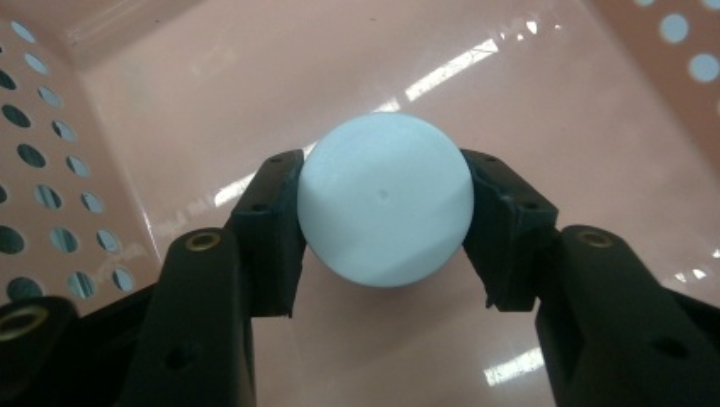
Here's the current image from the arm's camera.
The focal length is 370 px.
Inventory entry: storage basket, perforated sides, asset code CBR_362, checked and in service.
Q1. distance from the spot at pixel (x=527, y=136) to the spot at pixel (x=406, y=234) in meters? A rough figure will do.
A1. 0.08 m or so.

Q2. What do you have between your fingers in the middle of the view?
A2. It is a round, pale blue object with a smooth, flat top, like a cap or lid.

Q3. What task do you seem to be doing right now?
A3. Moving a gripped item into or out of a basket

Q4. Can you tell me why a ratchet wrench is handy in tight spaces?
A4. It lets you keep turning a fastener by swinging the handle back and forth without lifting it off.

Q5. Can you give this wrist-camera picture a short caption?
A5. Pale blue disc gripped above a pink basket

Q6. Give me the depth of the spot at pixel (x=208, y=90). (in meters) A rough figure will do.
A6. 0.15 m from the camera.

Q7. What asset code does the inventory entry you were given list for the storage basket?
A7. The asset code listed is CBR_362.

